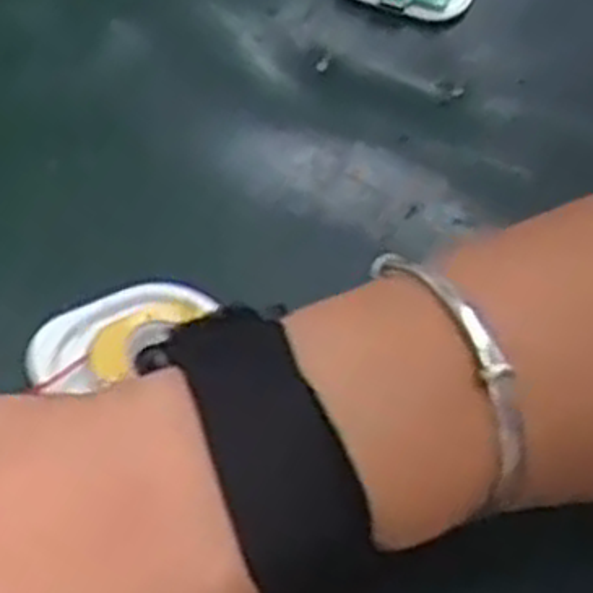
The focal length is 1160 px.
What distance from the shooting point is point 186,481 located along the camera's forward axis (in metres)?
0.221

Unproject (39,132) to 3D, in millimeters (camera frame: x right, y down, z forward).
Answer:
(-80, -51, 357)

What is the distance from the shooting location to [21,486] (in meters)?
0.221

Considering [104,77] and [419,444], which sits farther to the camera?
[104,77]

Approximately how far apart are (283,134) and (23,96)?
0.084 meters

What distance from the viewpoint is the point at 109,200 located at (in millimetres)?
356

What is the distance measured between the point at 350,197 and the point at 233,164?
38 mm

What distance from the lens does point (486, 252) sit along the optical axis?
0.940 ft

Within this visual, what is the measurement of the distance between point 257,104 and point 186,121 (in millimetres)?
25

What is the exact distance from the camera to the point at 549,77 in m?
0.401

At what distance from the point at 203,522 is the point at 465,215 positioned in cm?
17.4

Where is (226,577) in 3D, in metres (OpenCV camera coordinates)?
(-0.013, 0.053, 0.222)

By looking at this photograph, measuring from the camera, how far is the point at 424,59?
391 millimetres

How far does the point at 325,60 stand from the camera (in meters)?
0.385

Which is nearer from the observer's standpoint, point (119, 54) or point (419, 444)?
point (419, 444)

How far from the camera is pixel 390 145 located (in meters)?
0.376

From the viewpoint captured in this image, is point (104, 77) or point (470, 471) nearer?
point (470, 471)

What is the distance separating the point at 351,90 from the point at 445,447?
174mm

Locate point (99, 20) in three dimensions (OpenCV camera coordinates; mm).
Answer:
(-66, -93, 384)

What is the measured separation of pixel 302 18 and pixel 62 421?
0.665 feet

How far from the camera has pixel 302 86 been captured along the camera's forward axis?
1.261ft
